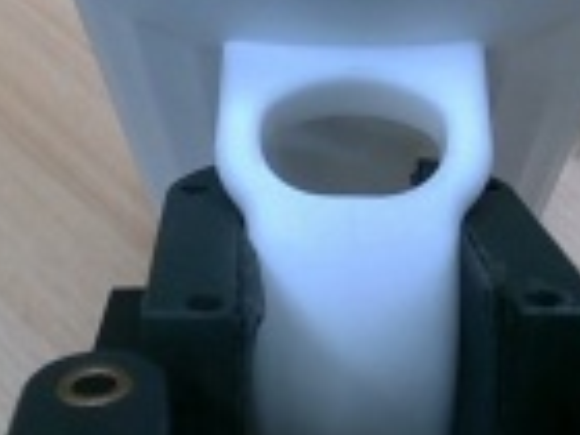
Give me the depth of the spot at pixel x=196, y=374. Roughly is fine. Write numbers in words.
Three inches.
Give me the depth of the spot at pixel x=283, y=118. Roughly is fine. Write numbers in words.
Four inches.
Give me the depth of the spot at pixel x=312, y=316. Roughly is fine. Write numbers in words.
Three inches.
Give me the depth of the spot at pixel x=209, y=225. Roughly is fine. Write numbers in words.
Three inches.
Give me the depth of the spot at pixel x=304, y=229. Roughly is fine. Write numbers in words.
Three inches.
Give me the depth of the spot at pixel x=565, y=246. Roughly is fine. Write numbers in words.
Seven inches.
